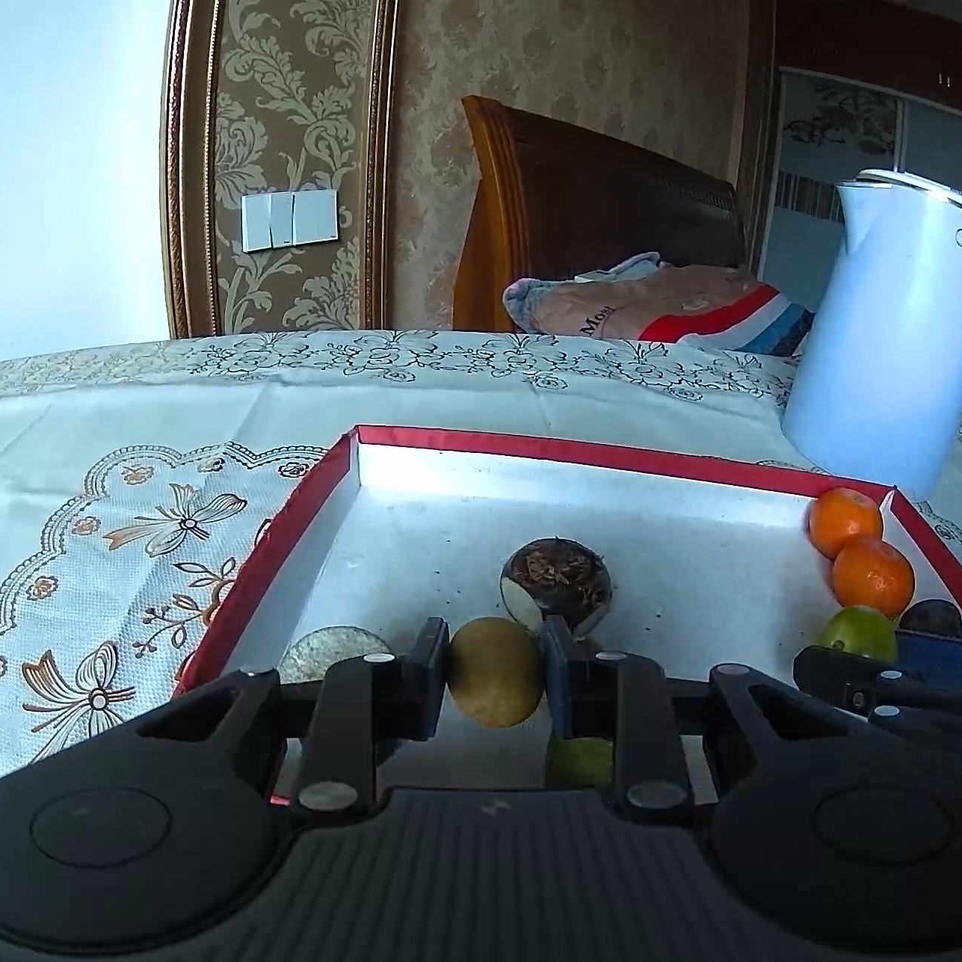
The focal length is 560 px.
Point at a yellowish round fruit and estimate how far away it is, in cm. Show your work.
Location: (494, 670)
Edge pixels: (496, 617), (496, 728)
Apparent size = 728 - 617 = 111 px
True size ≈ 2.8 cm
Distance from the camera = focal length * true size / apparent size = 560 * 2.8 / 111 = 14.1 cm
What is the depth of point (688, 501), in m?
0.280
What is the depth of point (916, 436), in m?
0.321
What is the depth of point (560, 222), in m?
1.174
